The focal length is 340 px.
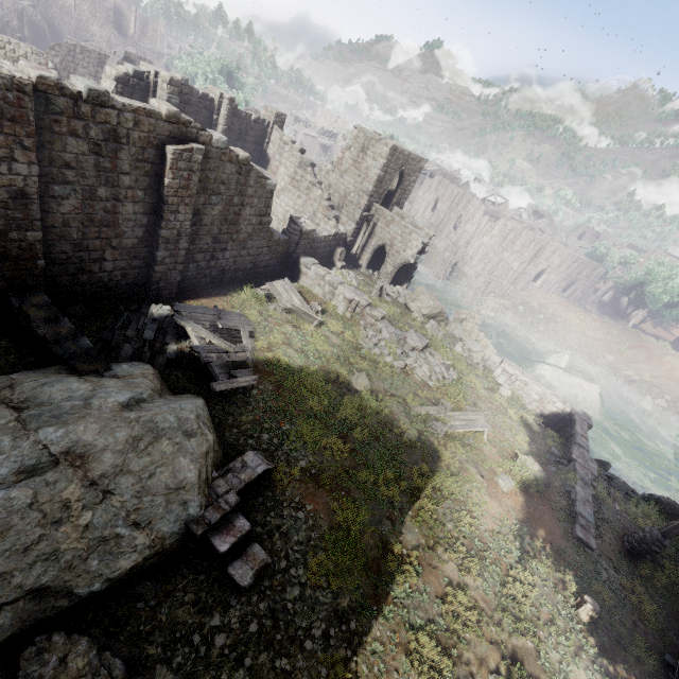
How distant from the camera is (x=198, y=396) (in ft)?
38.6

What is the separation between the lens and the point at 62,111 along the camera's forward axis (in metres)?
9.27

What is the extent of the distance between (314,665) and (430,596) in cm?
354

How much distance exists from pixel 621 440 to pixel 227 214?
35834mm

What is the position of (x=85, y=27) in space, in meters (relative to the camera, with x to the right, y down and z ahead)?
(-45.98, -56.54, 61.44)

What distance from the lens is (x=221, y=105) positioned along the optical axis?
2202 centimetres

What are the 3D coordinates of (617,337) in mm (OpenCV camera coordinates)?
(35043, -200, 42719)

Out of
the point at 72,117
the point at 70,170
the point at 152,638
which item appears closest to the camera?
the point at 152,638

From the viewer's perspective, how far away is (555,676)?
848 cm

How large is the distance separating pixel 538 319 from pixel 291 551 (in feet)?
149

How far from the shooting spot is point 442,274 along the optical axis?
170 feet

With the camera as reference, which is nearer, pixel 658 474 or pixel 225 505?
pixel 225 505

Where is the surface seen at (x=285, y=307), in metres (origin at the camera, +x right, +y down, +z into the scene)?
(-2.94, -1.78, 18.66)

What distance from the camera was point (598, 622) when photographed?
399 inches

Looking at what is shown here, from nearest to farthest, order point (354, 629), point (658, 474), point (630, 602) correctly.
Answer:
point (354, 629) < point (630, 602) < point (658, 474)

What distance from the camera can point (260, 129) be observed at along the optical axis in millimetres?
25672

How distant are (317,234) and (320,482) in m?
17.2

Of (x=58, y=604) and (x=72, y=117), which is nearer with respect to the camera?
(x=58, y=604)

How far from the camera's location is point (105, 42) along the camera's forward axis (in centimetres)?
6366

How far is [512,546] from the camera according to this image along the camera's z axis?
11172 mm

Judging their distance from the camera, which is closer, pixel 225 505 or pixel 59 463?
pixel 59 463

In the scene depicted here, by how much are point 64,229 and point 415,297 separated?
20.5 meters

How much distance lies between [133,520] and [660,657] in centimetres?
1501
